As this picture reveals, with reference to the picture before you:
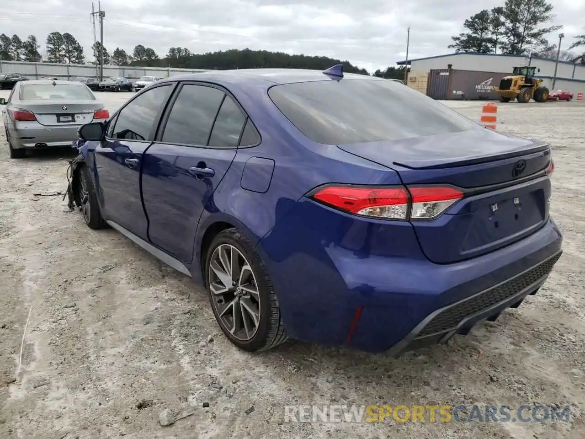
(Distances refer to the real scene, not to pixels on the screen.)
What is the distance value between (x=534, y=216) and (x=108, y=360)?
8.22 feet

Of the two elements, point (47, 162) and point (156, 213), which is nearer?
point (156, 213)

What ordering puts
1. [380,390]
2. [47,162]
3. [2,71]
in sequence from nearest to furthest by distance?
[380,390]
[47,162]
[2,71]

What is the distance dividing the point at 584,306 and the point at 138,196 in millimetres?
3342

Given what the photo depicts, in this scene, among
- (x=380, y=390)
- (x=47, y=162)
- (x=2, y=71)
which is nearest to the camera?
(x=380, y=390)

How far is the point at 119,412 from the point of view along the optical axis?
225 cm

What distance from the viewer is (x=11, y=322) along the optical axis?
3059 mm

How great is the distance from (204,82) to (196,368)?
5.97 feet

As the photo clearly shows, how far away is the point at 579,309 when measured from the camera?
10.6 ft

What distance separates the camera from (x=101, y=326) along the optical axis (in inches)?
119

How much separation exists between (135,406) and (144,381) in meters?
0.20

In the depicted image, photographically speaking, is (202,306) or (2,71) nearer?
(202,306)

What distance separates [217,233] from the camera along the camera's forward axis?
8.80 feet

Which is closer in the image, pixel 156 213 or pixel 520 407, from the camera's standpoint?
pixel 520 407

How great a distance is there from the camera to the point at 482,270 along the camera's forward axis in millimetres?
2100

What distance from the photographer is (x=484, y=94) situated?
44781 mm

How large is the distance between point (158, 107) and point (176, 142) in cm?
50

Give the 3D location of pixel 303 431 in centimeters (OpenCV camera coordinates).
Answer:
(5, 98, 212)

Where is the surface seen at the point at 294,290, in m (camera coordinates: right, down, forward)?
(0.01, 0.34, 2.22)

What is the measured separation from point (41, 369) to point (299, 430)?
1503 mm

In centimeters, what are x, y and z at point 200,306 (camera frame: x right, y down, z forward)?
(-66, 62, 330)

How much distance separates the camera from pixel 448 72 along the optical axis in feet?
143

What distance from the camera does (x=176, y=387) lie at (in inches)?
95.6
